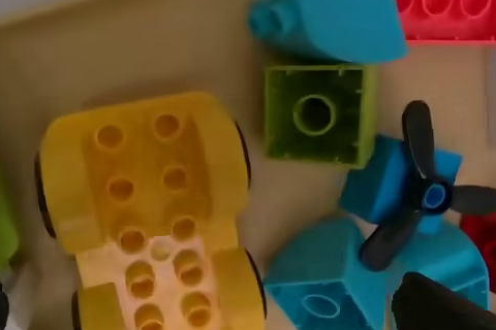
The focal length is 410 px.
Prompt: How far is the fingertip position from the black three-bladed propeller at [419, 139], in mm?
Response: ~96 millimetres

